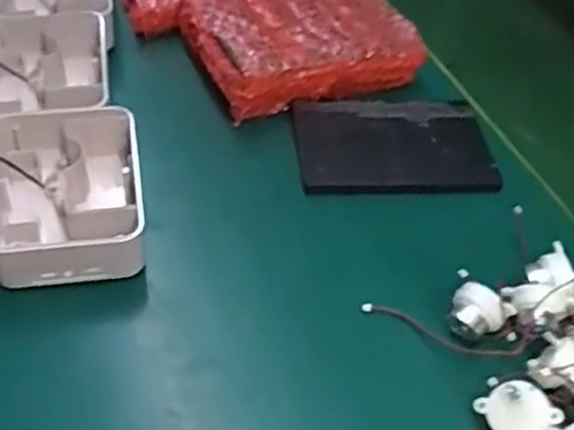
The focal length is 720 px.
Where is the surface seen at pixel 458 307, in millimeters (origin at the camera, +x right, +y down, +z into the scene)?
(105, 57, 449)

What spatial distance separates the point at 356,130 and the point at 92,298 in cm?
23.7

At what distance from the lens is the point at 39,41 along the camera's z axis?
1.942 feet

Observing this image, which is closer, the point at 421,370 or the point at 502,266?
the point at 421,370

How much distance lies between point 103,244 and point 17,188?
0.10 meters

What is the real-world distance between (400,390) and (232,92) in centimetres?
26.1

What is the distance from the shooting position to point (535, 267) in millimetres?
471

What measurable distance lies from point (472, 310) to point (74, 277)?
0.811 feet

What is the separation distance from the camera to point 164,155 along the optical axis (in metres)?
0.56

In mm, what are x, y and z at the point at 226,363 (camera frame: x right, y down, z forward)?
(-37, 90, 433)

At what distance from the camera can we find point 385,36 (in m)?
0.60

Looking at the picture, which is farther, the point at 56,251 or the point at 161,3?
the point at 161,3

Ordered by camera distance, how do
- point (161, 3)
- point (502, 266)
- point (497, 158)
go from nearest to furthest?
point (502, 266)
point (497, 158)
point (161, 3)

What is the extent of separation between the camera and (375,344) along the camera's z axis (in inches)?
17.82

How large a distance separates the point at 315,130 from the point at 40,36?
0.801ft

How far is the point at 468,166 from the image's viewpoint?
548 mm

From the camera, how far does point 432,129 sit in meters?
0.58

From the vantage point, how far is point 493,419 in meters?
0.40

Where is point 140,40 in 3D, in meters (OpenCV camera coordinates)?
(-0.132, -0.157, 0.642)

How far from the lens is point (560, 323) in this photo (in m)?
0.46

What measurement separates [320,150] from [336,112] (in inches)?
1.79

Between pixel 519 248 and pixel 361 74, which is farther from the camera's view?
pixel 361 74

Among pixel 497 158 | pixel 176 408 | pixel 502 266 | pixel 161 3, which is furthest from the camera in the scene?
pixel 161 3
